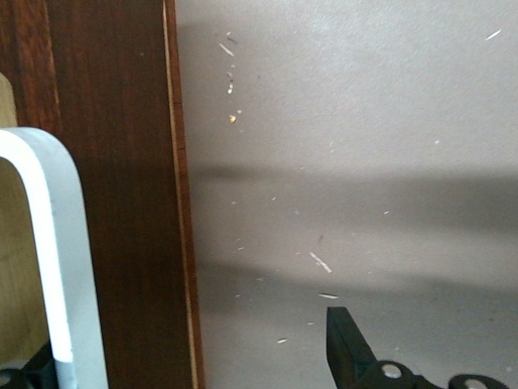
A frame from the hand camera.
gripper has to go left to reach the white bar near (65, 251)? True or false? True
